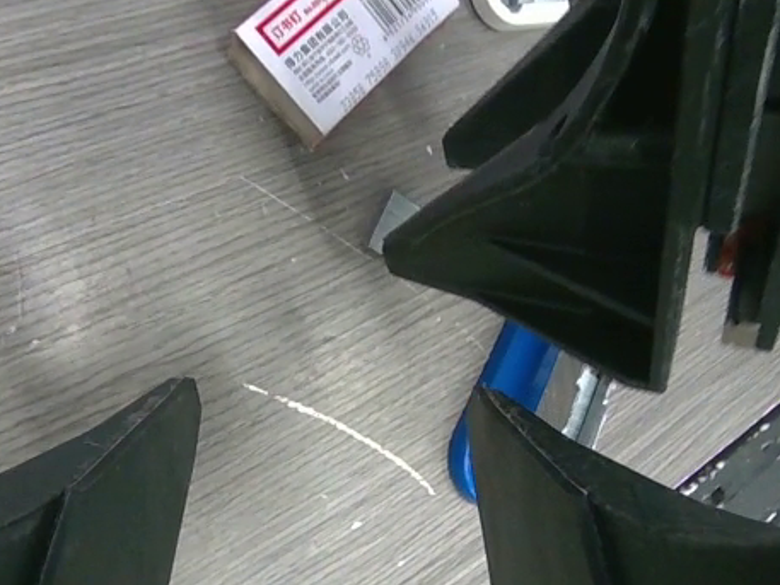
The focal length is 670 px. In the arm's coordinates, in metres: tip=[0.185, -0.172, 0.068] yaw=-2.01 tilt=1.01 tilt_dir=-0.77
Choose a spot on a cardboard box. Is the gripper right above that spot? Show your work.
Cardboard box: at (352, 16)
Spot straight below the gripper: (245, 382)
Offset right in the picture: about 0.025 m
Offset up in the picture: about 0.108 m
Picture right, in the arm's axes = (cos(yaw), sin(yaw)) = (cos(-2.01), sin(-2.01)) = (-0.425, -0.905)
Picture up, in the arm's axes = (-sin(yaw), cos(yaw)) = (0.905, -0.425)
Move = offset right * picture right + offset up * picture up = 0.025 * (-0.425, -0.905) + 0.108 * (0.905, -0.425) = (0.087, -0.069) m
Goal = tip + move = (0.185, -0.172) + (0.087, -0.069) = (0.272, -0.241) m
Distance to move = sqrt(0.087^2 + (-0.069)^2) = 0.111 m
Lined up (within 0.02 m)? 0.111 >= 0.02, so no
